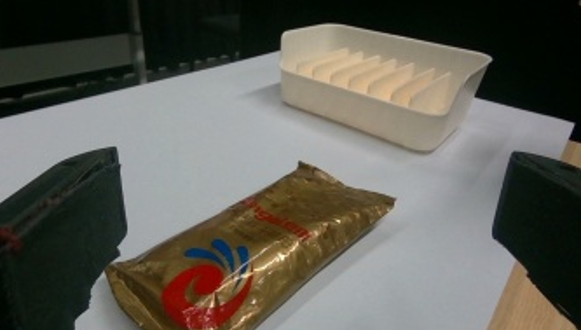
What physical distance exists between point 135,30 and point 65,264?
6.480 ft

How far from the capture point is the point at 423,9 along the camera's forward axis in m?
0.835

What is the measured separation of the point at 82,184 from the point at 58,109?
457 millimetres

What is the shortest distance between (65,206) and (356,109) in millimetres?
399

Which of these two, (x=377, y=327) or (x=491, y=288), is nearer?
(x=377, y=327)

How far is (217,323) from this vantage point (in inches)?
7.77

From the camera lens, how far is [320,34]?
21.50 inches

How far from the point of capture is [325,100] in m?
0.463

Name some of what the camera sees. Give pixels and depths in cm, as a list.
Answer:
- packet (253, 255): 23.1 cm

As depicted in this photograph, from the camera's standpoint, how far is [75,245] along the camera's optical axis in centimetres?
6.7

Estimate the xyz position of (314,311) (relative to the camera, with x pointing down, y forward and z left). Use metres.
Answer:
(0.089, 0.235, -0.015)

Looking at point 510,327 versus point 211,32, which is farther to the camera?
point 211,32

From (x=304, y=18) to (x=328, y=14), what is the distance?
0.475 ft

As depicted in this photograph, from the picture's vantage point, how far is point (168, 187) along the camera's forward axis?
1.086 feet

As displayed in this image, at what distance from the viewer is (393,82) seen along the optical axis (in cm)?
45.5

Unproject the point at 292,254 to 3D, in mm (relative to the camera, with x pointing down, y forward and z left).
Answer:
(56, 240, -1)

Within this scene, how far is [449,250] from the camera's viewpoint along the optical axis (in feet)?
0.966

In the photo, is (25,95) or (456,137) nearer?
(456,137)
